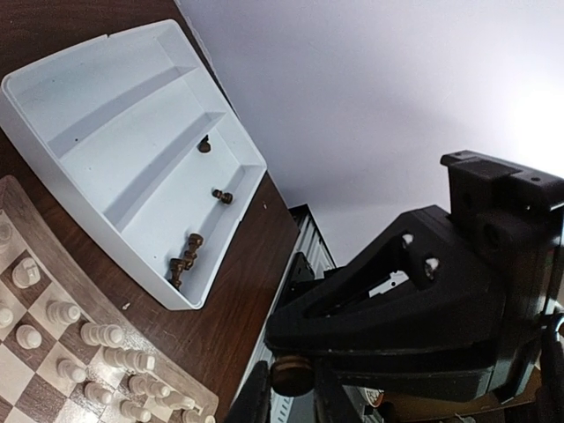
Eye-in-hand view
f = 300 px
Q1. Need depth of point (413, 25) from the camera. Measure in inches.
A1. 15.5 inches

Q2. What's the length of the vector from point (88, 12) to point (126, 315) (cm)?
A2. 35.0 centimeters

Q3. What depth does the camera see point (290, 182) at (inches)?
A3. 24.6 inches

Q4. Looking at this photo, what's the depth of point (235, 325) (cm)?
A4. 36.5 centimeters

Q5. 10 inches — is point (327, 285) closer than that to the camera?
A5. yes

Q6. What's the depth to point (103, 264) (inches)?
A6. 9.0 inches

